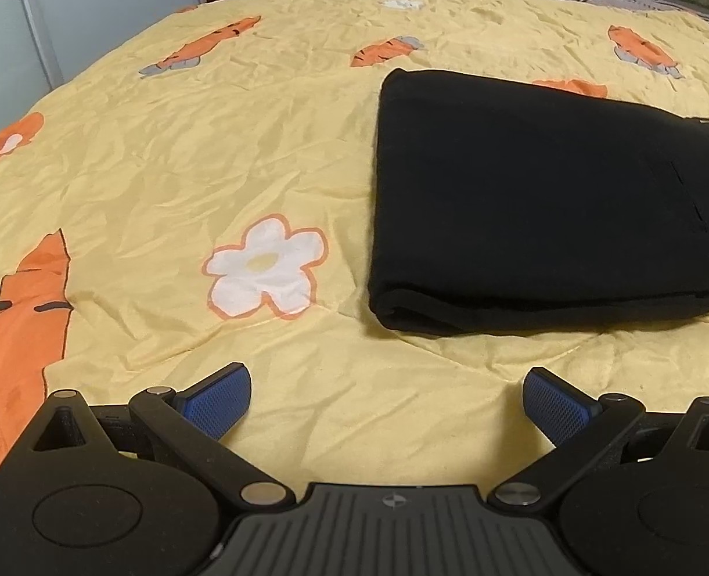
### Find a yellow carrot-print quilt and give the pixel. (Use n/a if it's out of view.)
(166,168)

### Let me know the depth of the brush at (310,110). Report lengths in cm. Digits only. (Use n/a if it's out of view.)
n/a

